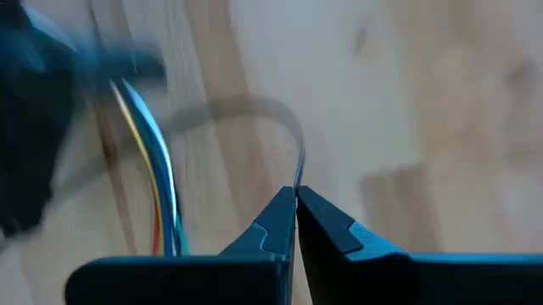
> Could you tell me how far apart the surface at (177, 15) and the surface at (510, 120) really are?
234 millimetres.
> I want the one farther from the camera, the surface at (321, 280) or the surface at (260, 191).
The surface at (260, 191).
> Tell me how far into the scene the surface at (225, 15) sits, measured from the camera.
191 millimetres.
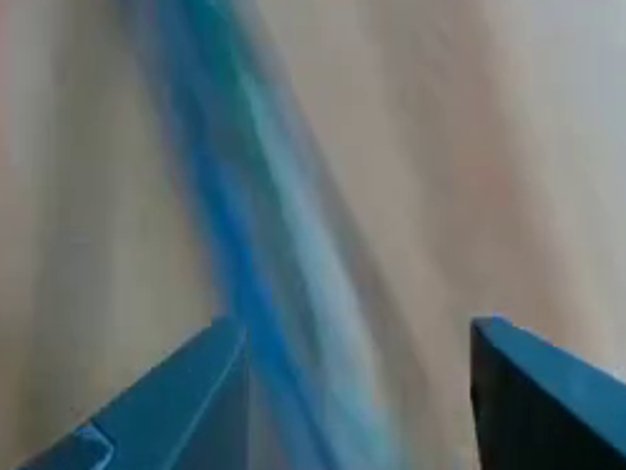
> Could you tell me how far apart the surface at (247, 267) and the surface at (589, 375) really are?
74 millimetres.
> Tell me how far into the scene the surface at (247, 267) sits, measured from the camera.
149 millimetres.
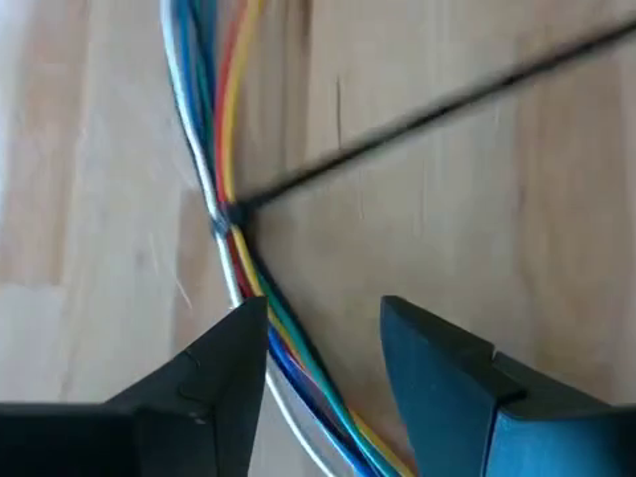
> Could you tell me how far apart the surface at (558, 139) and the surface at (110, 170) really are?
144 millimetres.
> Tell me how far into the scene the surface at (179, 286) sits, measured from the camera.
137 millimetres.
